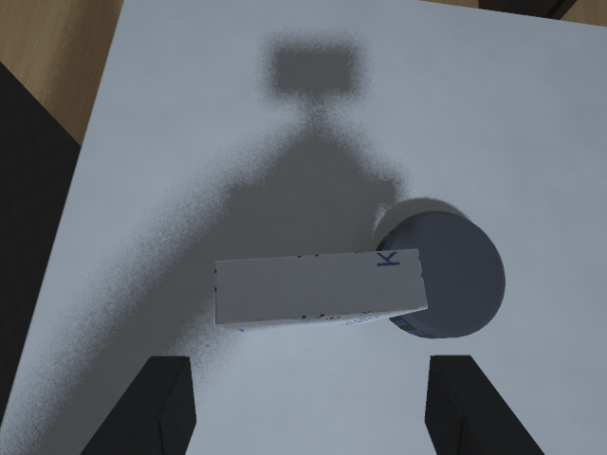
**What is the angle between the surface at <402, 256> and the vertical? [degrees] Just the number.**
89

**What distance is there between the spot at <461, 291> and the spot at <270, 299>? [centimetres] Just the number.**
15

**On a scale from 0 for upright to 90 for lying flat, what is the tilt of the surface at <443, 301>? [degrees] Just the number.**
90

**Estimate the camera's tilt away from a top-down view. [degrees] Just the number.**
17

